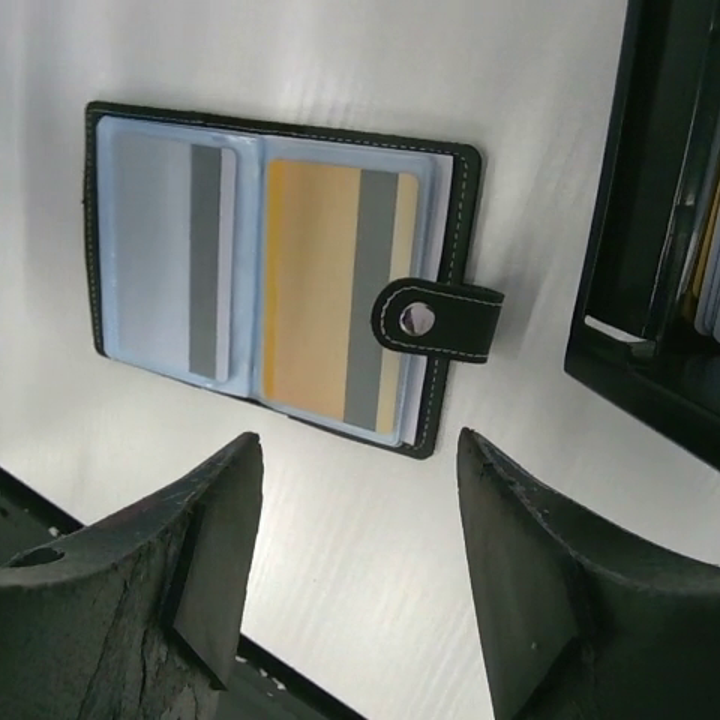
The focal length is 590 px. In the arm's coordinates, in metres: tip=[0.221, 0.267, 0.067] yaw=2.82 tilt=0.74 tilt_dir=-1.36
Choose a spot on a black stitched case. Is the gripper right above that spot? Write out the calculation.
Black stitched case: pixel (276, 263)
Where the gripper would land: (424, 392)
Gap right in the image ≈ -0.053 m
Gap up in the image ≈ 0.039 m
Image right, in the arm's axes = (cos(yaw), sin(yaw)) = (cos(2.82), sin(2.82)) = (-0.949, 0.316)
Image up, in the arm's axes = (-sin(yaw), cos(yaw)) = (-0.316, -0.949)
Move = gap right × image right + gap up × image up = -0.053 × (-0.949, 0.316) + 0.039 × (-0.316, -0.949) = (0.038, -0.054) m
Target = tip + move = (0.221, 0.267) + (0.038, -0.054) = (0.259, 0.213) m
Length of the move = √(0.038² + (-0.054)²) = 0.066 m
Lined up (within 0.02 m)? 0.066 ≥ 0.02, so no
